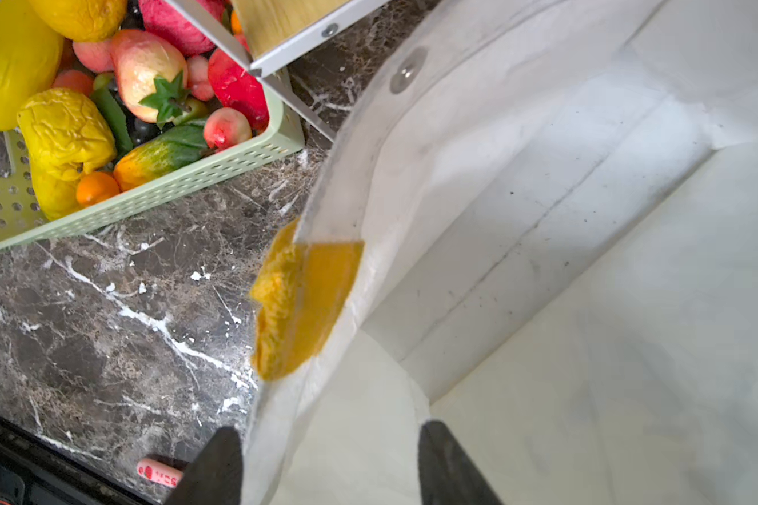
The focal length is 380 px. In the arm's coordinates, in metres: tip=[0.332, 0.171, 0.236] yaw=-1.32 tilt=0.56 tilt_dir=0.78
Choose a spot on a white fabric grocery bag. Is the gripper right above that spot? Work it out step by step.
White fabric grocery bag: at (642, 289)
Going straight down, the gripper lands at: (409, 294)
Gap right in the image ≈ 0.143 m
Gap up in the image ≈ 0.013 m
Image right, in the arm's axes = (cos(yaw), sin(yaw)) = (cos(-1.32), sin(-1.32)) = (0.248, -0.969)
Image up, in the arm's axes = (-sin(yaw), cos(yaw)) = (0.969, 0.248)
Move = gap right × image right + gap up × image up = 0.143 × (0.248, -0.969) + 0.013 × (0.969, 0.248) = (0.048, -0.135) m
New position = tip + move = (0.332, 0.171) + (0.048, -0.135) = (0.380, 0.036) m
Length of the move = √(0.048² + (-0.135)²) = 0.143 m
Lined up (within 0.02 m)? 0.143 ≥ 0.02, so no
